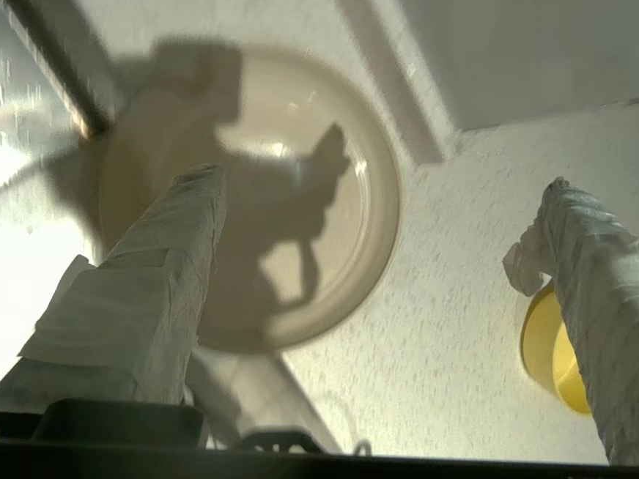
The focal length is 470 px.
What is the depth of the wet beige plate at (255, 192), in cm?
33.3
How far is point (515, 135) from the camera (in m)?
0.434
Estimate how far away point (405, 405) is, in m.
0.385
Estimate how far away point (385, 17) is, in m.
0.352
